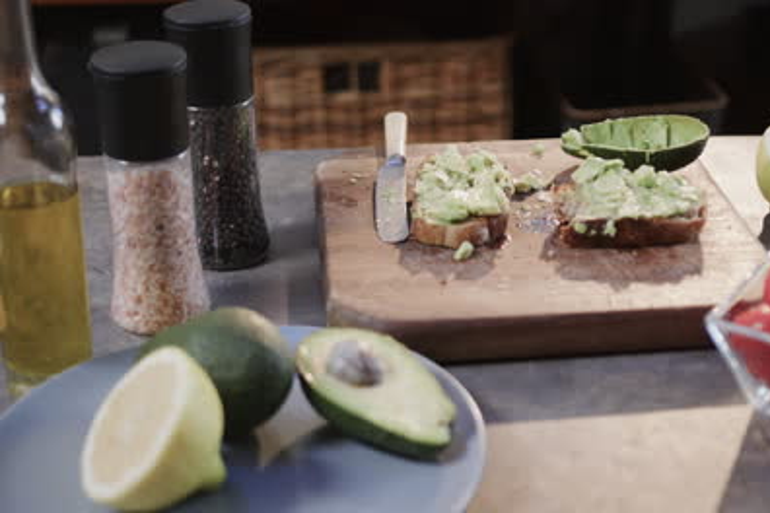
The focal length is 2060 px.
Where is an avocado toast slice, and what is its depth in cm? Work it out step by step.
Pixel: (629, 206)
Edges: (560, 203), (704, 210)
Apparent size = √((704 − 560)² + (210 − 203)²) = 144 px
True size ≈ 10.6 cm
Depth = focal length × true size ÷ apparent size = 2060 × 10.6 ÷ 144 = 151.6 cm
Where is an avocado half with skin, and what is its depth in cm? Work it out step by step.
Pixel: (376, 391)
Edges: (302, 342), (450, 440)
Apparent size = √((450 − 302)² + (440 − 342)²) = 178 px
True size ≈ 11.0 cm
Depth = focal length × true size ÷ apparent size = 2060 × 11.0 ÷ 178 = 127.3 cm
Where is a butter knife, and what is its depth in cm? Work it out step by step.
Pixel: (393, 183)
Edges: (389, 241), (395, 113)
Apparent size = √((395 − 389)² + (241 − 113)²) = 128 px
True size ≈ 9.8 cm
Depth = focal length × true size ÷ apparent size = 2060 × 9.8 ÷ 128 = 157.7 cm
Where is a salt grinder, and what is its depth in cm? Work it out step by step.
Pixel: (148, 185)
Edges: (137, 41), (160, 329)
Apparent size = √((160 − 137)² + (329 − 41)²) = 289 px
True size ≈ 19.6 cm
Depth = focal length × true size ÷ apparent size = 2060 × 19.6 ÷ 289 = 139.7 cm
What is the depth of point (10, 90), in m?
1.34
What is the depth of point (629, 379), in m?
1.41
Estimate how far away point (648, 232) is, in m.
1.51
